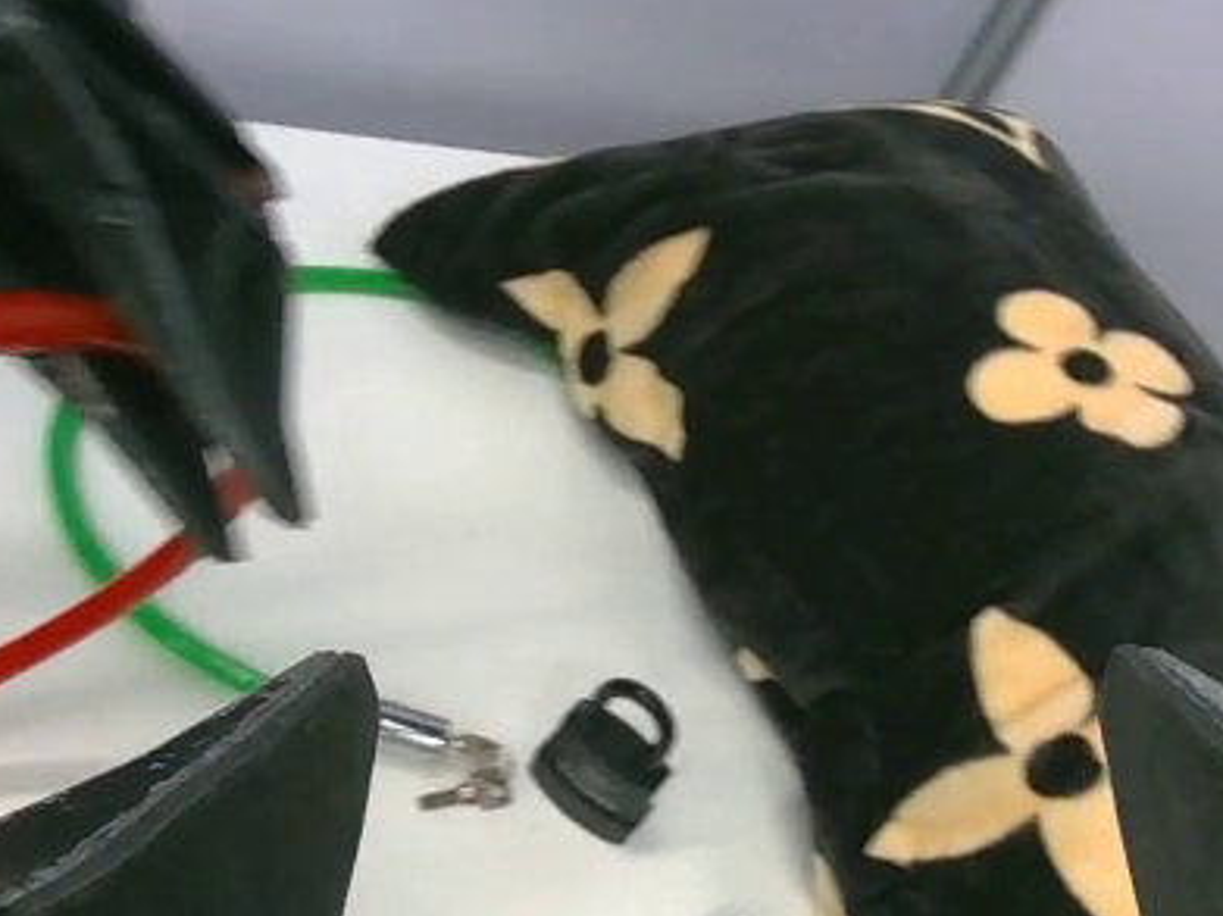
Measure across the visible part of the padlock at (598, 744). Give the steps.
Physical size ~ 5.1 cm
Edge pixels: (564, 716), (656, 792)
Apparent size = sqrt((656 - 564)**2 + (792 - 716)**2) = 119 px
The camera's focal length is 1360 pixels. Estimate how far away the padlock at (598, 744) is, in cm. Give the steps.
Depth = focal length * physical size / apparent size = 1360 * 5.1 / 119 = 58.3 cm
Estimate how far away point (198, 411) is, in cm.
29.9
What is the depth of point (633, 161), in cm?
72.2
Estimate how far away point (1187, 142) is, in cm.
85.2
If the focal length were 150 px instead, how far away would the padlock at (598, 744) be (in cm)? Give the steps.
Depth = focal length * physical size / apparent size = 150 * 5.1 / 119 = 6.4 cm
